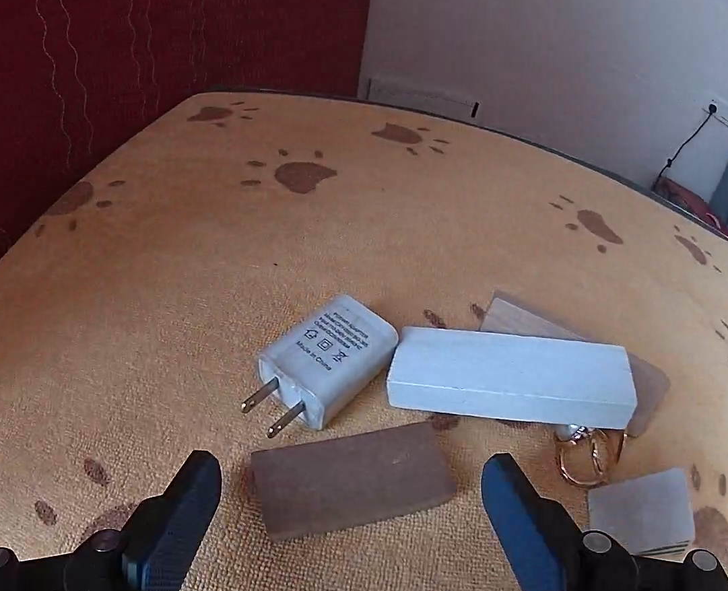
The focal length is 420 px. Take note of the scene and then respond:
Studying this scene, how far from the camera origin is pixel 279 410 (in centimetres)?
14.1

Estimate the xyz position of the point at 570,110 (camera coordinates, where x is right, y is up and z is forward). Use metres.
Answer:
(0.760, 0.705, 1.295)

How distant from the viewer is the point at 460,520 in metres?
0.121

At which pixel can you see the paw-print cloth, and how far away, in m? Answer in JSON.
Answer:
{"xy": [145, 326], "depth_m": 0.158}

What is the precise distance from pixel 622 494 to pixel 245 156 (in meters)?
0.291

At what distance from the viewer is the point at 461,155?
1.044 ft

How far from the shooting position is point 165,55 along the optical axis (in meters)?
0.311

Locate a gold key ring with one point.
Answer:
(583,458)

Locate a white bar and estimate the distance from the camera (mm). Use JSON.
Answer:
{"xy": [511, 377], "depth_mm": 134}

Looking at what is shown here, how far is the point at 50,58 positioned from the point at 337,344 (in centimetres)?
27.0

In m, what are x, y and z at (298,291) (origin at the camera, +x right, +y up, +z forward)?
(-0.029, 0.002, 0.184)

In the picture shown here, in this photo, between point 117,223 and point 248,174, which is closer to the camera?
point 117,223

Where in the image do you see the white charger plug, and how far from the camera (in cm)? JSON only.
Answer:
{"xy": [324, 356], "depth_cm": 13.6}

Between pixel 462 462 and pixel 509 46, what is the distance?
1.516 m

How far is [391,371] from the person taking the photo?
0.145m

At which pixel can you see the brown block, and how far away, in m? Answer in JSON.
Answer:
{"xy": [351, 479], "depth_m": 0.114}

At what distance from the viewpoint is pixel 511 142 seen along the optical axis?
36.9 centimetres

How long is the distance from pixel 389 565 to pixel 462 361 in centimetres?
7.4

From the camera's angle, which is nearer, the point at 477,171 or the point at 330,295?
the point at 330,295

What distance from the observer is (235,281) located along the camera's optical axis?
0.602 ft

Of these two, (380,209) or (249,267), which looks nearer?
(249,267)

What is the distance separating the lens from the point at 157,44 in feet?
0.960
